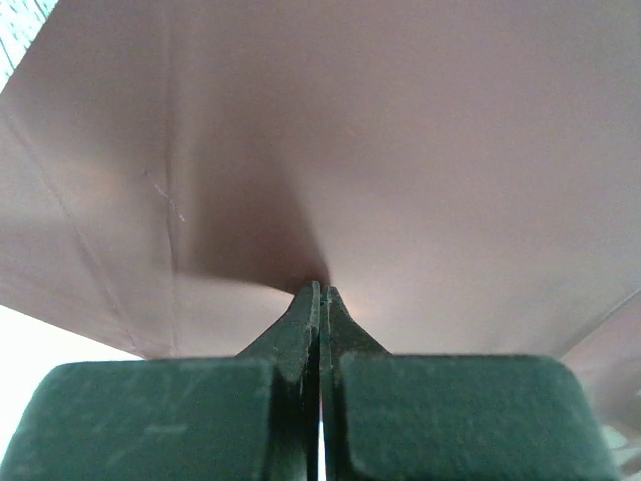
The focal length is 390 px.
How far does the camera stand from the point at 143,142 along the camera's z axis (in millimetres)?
110

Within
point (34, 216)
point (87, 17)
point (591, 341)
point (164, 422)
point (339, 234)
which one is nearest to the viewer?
point (164, 422)

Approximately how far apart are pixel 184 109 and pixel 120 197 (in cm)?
3.3

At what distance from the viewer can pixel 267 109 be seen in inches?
4.50

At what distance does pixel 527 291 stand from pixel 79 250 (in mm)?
189

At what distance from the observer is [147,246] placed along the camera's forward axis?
5.03 inches

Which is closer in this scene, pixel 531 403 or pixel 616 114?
pixel 531 403

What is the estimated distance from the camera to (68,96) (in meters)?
0.10

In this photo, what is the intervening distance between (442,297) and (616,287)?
104mm

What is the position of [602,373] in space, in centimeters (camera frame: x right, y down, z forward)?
(18.4, 8.5, 25.0)

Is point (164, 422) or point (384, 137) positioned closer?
point (164, 422)

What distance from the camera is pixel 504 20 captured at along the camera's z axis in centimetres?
11.9

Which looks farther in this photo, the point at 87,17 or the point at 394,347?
the point at 394,347

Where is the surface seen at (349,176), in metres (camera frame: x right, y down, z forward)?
(0.011, -0.022, 0.132)

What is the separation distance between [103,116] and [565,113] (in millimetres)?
152

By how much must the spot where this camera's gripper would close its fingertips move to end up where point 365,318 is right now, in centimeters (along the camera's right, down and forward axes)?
(2.0, 1.5, 2.2)

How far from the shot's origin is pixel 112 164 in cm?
11.1

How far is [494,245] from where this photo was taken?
0.543ft

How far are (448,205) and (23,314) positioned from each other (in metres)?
0.15

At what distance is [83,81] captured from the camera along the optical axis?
99 millimetres

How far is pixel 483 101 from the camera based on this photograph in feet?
0.43

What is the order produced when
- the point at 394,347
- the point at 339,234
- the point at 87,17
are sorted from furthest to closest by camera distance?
the point at 394,347 → the point at 339,234 → the point at 87,17

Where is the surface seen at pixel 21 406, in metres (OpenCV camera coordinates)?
(-0.110, 0.061, 0.144)

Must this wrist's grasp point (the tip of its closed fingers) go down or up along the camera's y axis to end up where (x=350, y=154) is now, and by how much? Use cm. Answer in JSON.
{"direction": "up", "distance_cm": 4.7}

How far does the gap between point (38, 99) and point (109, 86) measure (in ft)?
0.06

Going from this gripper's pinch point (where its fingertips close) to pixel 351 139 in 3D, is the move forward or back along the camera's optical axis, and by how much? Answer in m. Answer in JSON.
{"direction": "back", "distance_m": 0.024}

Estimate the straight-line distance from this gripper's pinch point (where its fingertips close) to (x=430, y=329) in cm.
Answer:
6.8
